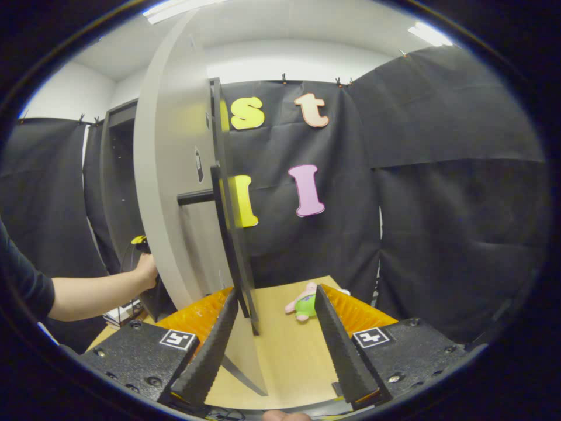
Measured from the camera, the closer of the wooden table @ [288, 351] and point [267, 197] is the wooden table @ [288, 351].
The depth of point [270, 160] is 0.90 metres.
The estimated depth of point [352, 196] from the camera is 0.94 metres.
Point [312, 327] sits 0.51 metres from the camera.
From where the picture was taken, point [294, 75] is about 0.84 metres away.
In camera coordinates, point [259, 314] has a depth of 0.63 metres.
